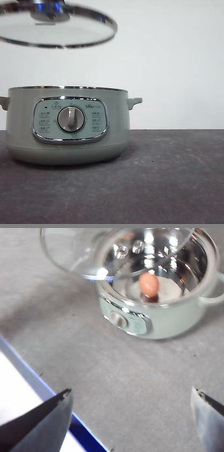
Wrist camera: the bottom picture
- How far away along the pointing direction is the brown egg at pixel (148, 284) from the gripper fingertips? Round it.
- 40 centimetres
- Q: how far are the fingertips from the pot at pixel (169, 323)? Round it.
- 34 centimetres
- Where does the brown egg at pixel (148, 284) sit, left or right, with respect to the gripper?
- right
